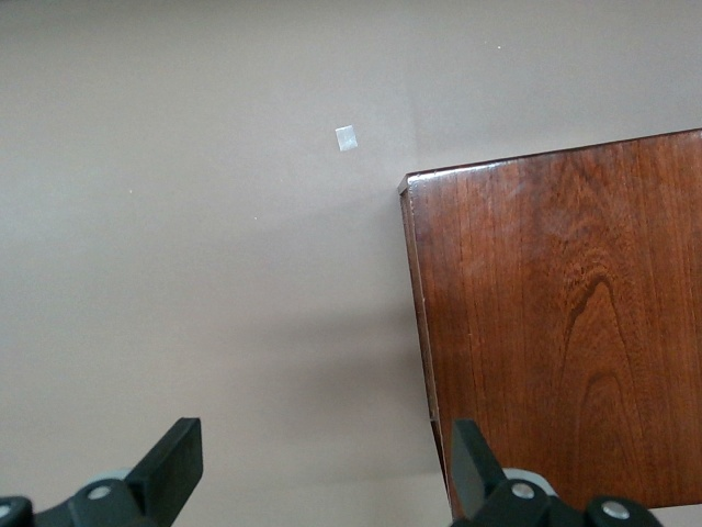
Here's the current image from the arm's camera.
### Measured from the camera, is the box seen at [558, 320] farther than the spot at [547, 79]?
No.

